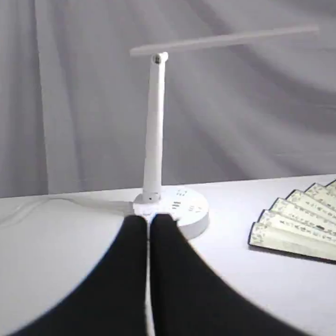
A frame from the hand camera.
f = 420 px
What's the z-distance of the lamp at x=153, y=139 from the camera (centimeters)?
~73.9 centimeters
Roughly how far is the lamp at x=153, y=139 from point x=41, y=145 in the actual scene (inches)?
~38.5 inches
